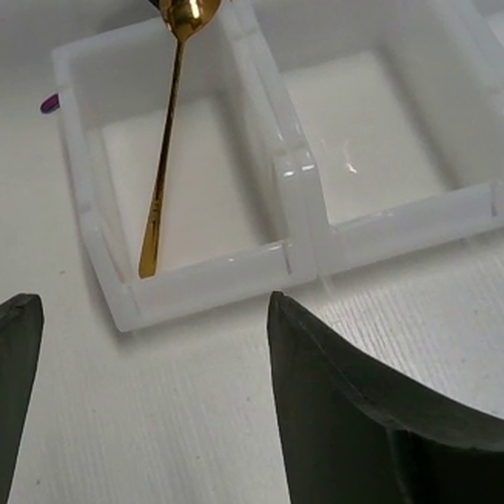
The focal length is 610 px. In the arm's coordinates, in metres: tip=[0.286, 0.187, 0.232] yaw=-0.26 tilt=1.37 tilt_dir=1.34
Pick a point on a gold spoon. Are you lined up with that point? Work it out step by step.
Gold spoon: at (167, 127)
Where the gripper would land if lowered vertically: (221, 451)
Error right in the image ≈ -0.029 m
Error up in the image ≈ 0.206 m
Image right, in the arm's axes = (cos(yaw), sin(yaw)) = (cos(-0.26), sin(-0.26)) = (0.966, -0.257)
Image up, in the arm's axes = (-sin(yaw), cos(yaw)) = (0.257, 0.966)
Move = error right × image right + error up × image up = -0.029 × (0.966, -0.257) + 0.206 × (0.257, 0.966) = (0.025, 0.206) m
Target = tip + move = (0.286, 0.187) + (0.025, 0.206) = (0.311, 0.393) m
Length of the move = √(0.025² + 0.206²) = 0.208 m
Lined up (within 0.02 m)? 0.208 ≥ 0.02, so no
